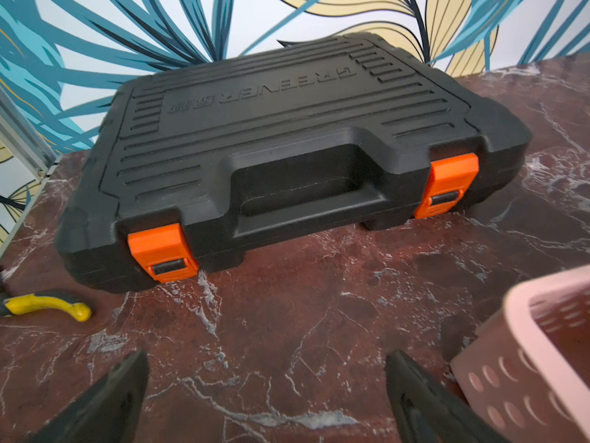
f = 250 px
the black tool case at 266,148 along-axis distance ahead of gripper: 14.2 cm.
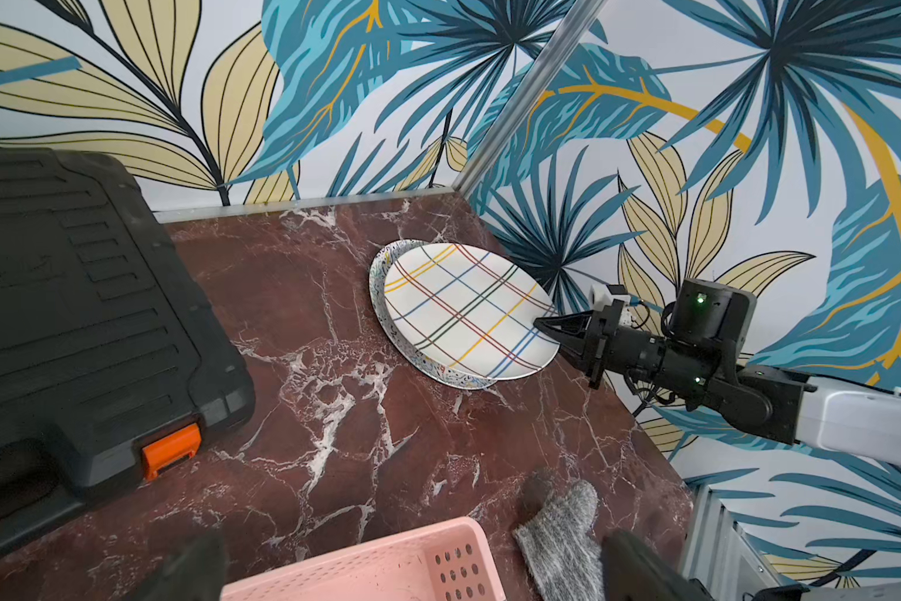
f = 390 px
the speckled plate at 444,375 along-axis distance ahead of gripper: 38.1 cm.
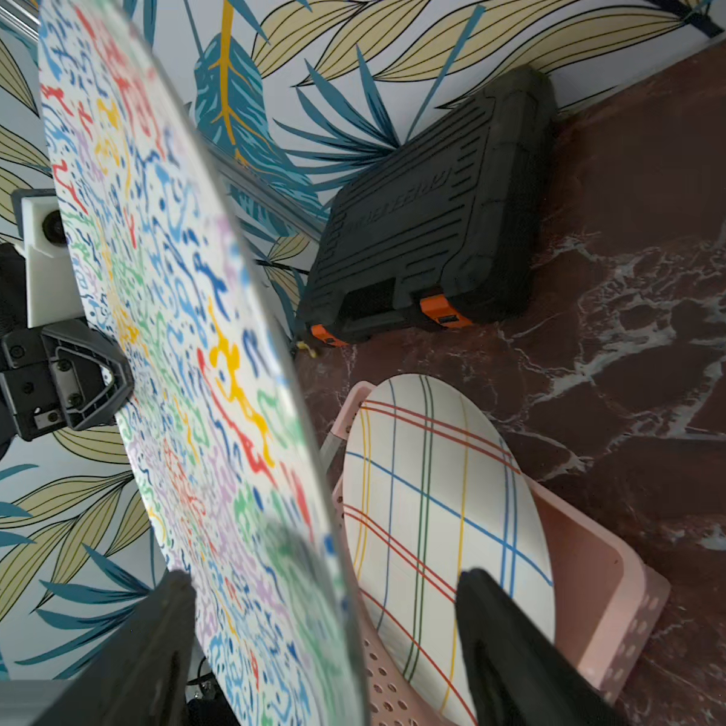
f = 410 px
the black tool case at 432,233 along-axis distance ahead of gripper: 40.7 cm.
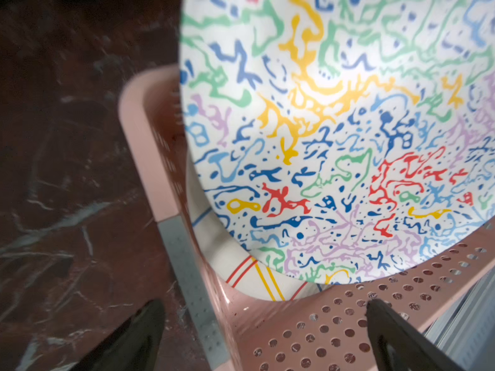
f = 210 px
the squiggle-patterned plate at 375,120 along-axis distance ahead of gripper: 5.7 cm.
